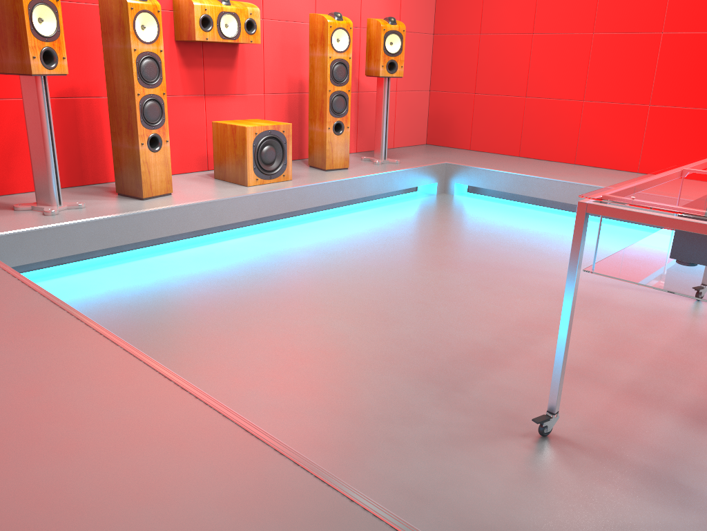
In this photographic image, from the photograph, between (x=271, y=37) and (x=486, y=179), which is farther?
(x=486, y=179)

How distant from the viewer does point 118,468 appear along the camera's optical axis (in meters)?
1.15

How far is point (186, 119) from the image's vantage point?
3989 mm

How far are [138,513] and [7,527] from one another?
0.20 meters

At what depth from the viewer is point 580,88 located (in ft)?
15.8

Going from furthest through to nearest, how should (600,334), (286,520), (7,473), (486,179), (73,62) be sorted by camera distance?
1. (486,179)
2. (73,62)
3. (600,334)
4. (7,473)
5. (286,520)

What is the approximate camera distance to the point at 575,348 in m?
2.29

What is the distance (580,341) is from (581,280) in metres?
0.76

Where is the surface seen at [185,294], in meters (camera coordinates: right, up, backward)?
(-0.74, -0.13, -2.68)

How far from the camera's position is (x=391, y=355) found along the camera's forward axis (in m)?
2.19

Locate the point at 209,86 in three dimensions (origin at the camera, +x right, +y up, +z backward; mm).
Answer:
(-954, 1183, -4057)

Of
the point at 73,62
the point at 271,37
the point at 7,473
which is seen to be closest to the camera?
the point at 7,473

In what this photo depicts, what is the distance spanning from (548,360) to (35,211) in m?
2.47

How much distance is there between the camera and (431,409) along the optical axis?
1.85 m

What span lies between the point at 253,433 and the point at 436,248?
7.70 ft

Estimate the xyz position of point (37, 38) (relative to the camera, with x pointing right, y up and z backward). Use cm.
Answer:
(-141, 101, -273)

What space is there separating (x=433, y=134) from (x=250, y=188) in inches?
107

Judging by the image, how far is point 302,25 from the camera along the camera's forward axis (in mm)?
4504

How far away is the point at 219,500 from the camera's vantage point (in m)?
1.08

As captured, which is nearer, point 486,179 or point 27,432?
point 27,432

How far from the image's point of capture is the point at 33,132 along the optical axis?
9.58 ft

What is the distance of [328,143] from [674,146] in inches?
99.3

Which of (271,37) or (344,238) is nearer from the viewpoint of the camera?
(344,238)
